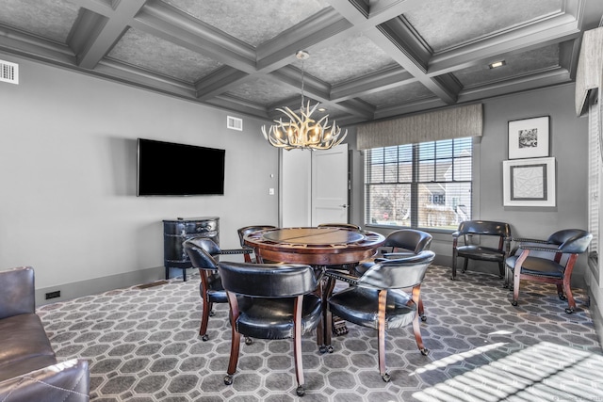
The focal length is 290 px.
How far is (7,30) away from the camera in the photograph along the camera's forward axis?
3.07m

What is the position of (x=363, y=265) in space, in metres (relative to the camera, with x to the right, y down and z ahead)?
(0.71, 0.75, 3.37)

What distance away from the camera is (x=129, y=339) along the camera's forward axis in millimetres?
2594

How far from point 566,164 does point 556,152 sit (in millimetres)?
212

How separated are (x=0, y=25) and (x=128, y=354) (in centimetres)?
356

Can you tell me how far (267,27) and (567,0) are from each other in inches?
108

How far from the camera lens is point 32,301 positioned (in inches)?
79.9

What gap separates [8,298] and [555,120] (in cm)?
618

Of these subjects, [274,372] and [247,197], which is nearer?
[274,372]

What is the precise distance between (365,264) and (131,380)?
8.01 feet

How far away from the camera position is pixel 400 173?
5707 millimetres

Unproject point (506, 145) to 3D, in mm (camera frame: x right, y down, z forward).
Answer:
(3172, -860, 4523)

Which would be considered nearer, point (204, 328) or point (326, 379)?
point (326, 379)

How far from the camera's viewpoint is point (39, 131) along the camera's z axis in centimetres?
342

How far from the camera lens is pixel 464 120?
15.8 feet

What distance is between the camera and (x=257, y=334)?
188 centimetres

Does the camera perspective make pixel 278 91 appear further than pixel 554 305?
Yes

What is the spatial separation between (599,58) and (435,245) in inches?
134

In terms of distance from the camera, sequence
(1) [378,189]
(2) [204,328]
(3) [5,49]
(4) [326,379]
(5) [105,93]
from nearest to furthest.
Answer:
1. (4) [326,379]
2. (2) [204,328]
3. (3) [5,49]
4. (5) [105,93]
5. (1) [378,189]

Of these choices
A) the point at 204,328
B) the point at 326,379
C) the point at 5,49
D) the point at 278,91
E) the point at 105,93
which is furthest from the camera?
the point at 278,91

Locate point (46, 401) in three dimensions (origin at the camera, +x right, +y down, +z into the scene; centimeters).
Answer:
(-75, 59, 86)

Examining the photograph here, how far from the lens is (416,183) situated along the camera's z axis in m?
5.48

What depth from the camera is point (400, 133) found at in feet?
18.1
